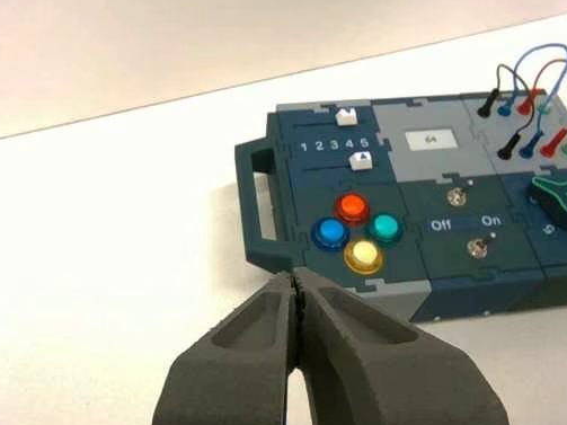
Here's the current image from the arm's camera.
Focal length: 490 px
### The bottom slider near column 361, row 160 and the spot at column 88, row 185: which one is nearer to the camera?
the bottom slider near column 361, row 160

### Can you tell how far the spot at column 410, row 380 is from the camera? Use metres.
0.077 m

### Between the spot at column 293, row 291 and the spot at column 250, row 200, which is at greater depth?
the spot at column 250, row 200

